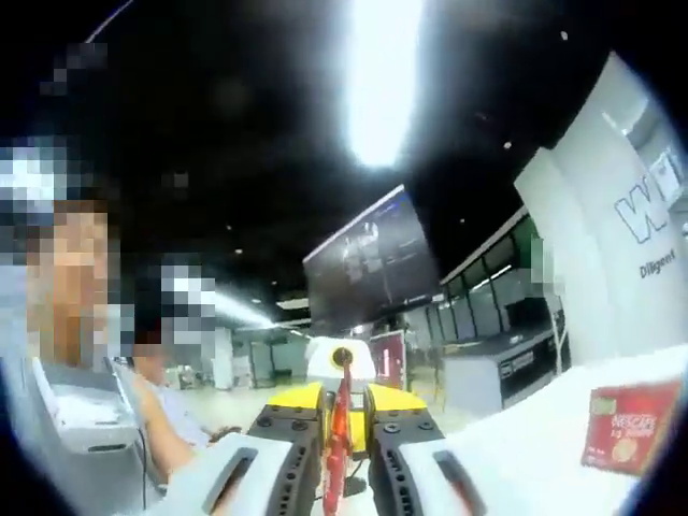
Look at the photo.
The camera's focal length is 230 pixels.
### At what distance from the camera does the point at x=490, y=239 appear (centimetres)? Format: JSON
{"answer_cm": 350.1}

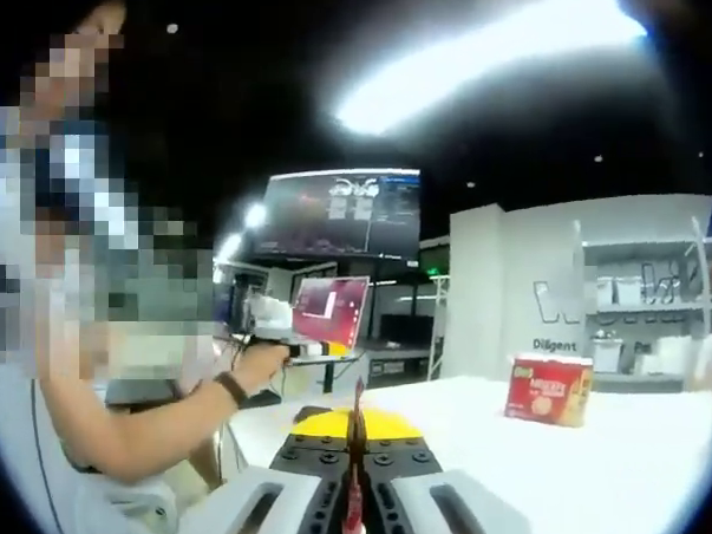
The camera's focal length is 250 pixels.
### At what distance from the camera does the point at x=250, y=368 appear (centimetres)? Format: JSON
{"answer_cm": 36.2}

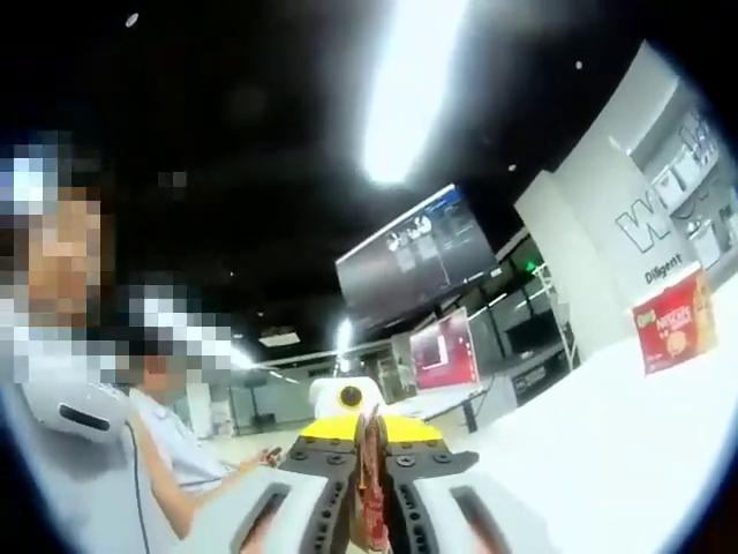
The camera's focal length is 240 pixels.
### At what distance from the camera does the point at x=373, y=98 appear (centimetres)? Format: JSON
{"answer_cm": 135.0}

